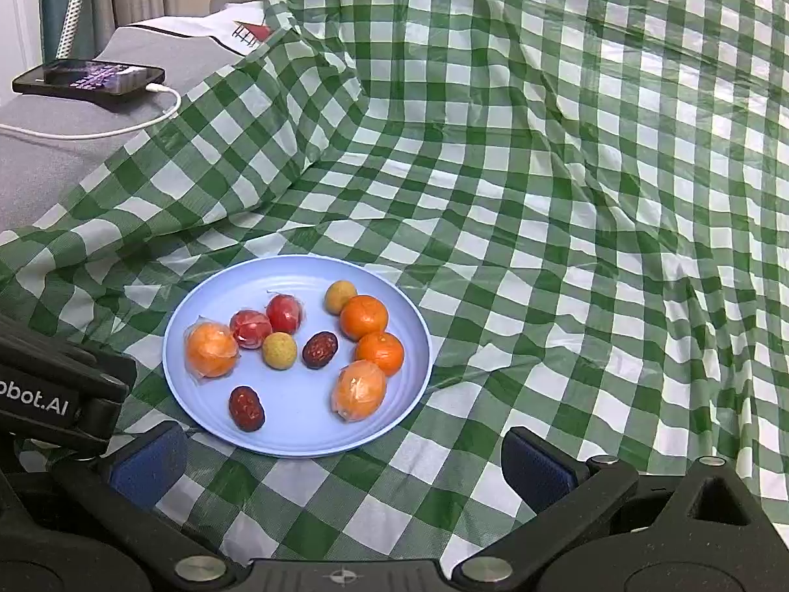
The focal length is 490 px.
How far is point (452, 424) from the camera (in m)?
0.335
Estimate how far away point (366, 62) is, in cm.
64.1
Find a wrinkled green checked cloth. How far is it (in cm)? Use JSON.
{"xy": [589, 132], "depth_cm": 54.0}
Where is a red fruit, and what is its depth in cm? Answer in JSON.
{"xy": [249, 325], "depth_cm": 35.7}
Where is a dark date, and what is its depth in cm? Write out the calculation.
Location: (245, 407)
Edges: (237, 386), (254, 431)
Size in the image = √((254 − 237)² + (431 − 386)²) = 48 px
Physical size ≈ 3.2 cm
Distance from the camera = focal length × physical size / size in the image = 490 × 3.2 / 48 = 32.7 cm
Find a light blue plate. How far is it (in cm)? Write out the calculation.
Location: (300, 425)
Edges: (162, 355), (432, 355)
Size in the image = 432 − 162 = 270 px
Physical size ≈ 19.7 cm
Distance from the camera = focal length × physical size / size in the image = 490 × 19.7 / 270 = 35.8 cm
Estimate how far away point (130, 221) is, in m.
0.347
